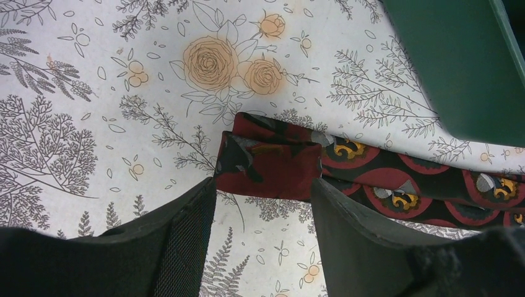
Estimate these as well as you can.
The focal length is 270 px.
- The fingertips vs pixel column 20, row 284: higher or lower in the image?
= higher
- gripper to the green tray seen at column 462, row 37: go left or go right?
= right
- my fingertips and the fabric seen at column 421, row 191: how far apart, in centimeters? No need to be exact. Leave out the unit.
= 16
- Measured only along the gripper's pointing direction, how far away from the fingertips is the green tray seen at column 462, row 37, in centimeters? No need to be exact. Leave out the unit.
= 9
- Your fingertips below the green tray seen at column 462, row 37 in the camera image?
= yes
